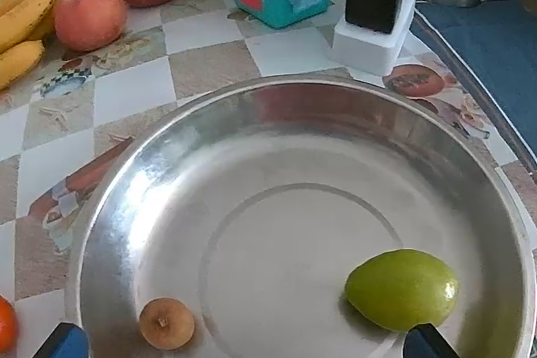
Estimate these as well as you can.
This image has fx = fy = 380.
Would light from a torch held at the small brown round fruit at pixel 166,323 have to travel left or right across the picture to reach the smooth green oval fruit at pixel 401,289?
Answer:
right
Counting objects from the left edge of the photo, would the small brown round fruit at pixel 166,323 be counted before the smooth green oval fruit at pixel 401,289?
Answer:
yes
